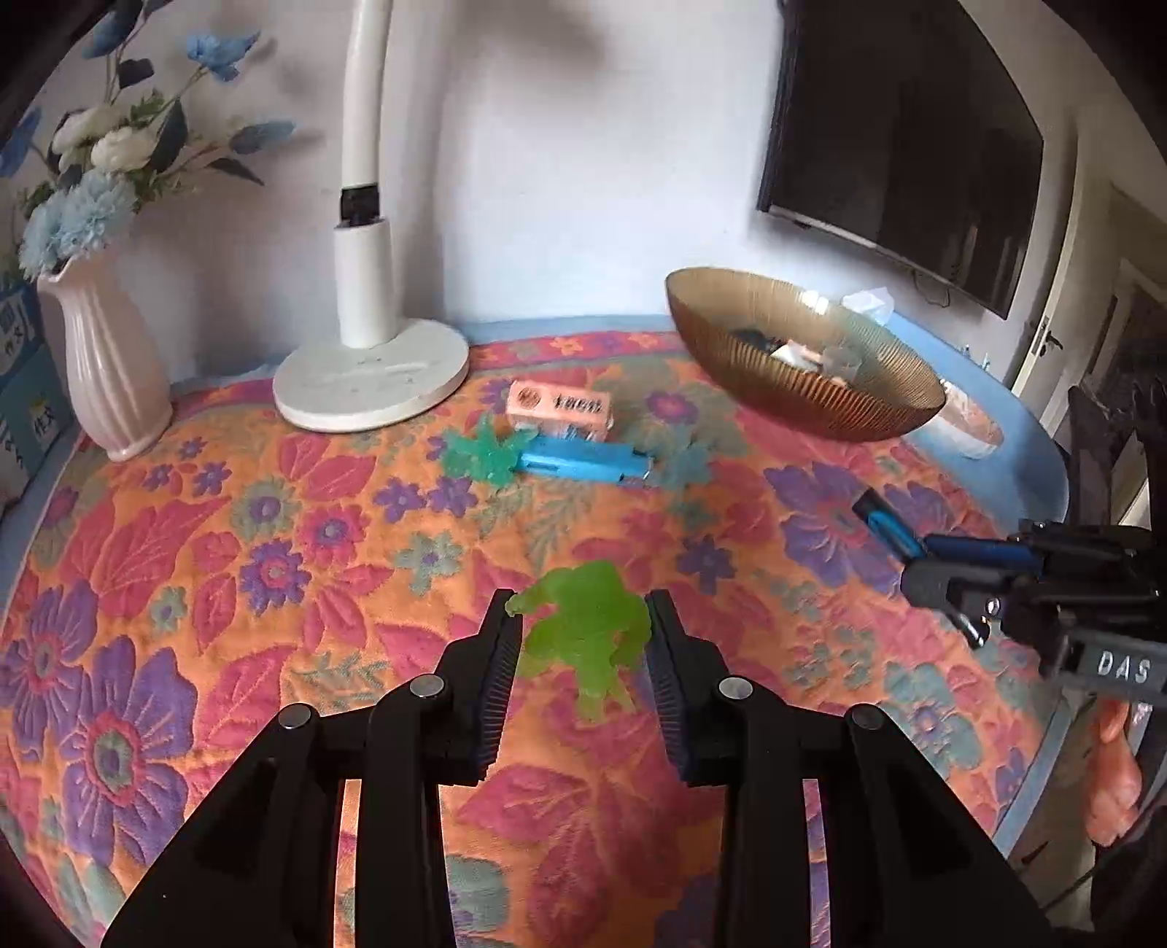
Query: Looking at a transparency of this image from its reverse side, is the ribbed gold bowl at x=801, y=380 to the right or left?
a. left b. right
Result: a
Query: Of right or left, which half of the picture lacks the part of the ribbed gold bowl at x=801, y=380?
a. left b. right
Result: a
